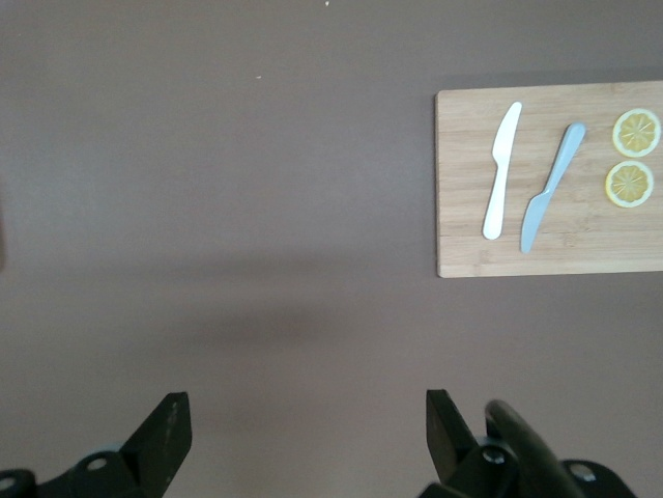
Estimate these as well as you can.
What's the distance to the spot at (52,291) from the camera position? 21.9 in
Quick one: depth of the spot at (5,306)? 22.0 in
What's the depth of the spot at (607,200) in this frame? 19.8 in
